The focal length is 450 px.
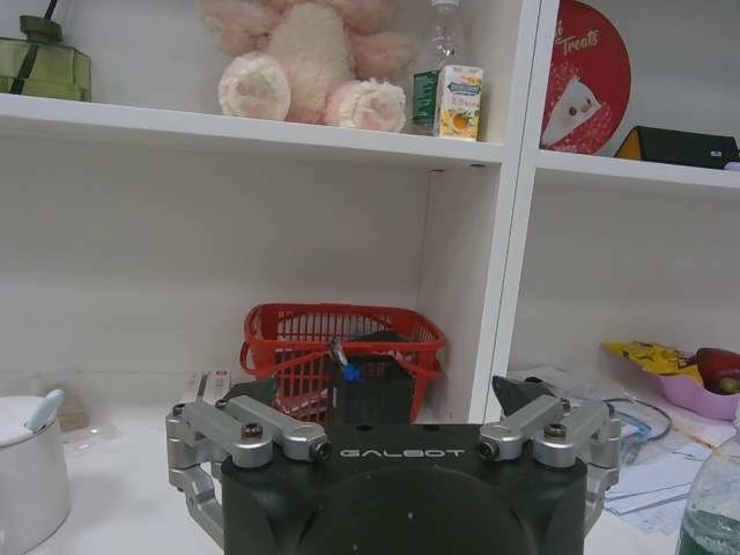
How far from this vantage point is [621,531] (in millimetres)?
411

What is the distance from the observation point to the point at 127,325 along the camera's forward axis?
25.52 inches

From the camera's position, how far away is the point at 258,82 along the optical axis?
0.419 m

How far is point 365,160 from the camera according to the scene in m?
0.544

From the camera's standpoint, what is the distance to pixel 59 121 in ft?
1.256

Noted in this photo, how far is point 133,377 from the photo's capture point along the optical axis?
0.647 metres

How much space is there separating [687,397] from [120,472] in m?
0.755

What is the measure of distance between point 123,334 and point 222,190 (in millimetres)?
254

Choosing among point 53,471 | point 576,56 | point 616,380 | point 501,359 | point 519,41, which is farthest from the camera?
point 616,380

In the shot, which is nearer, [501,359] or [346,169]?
[501,359]

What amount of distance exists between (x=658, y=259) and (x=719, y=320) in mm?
188

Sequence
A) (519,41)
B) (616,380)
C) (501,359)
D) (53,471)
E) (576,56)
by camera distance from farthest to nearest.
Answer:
1. (616,380)
2. (576,56)
3. (501,359)
4. (519,41)
5. (53,471)

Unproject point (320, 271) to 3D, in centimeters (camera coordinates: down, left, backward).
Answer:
(-1.6, 6.5, -67.9)

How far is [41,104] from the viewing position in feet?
1.220

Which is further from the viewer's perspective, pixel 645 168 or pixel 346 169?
pixel 346 169

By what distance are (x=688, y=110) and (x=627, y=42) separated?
155mm

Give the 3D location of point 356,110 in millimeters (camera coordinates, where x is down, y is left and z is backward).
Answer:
(-173, 7, -455)

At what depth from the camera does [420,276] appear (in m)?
0.704

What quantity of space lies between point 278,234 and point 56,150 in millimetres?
306

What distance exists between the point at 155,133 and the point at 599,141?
22.37 inches

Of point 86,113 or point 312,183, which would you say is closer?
point 86,113

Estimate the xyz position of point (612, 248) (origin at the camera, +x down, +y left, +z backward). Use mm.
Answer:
(-57, -417, -754)

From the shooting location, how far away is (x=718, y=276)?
31.54 inches
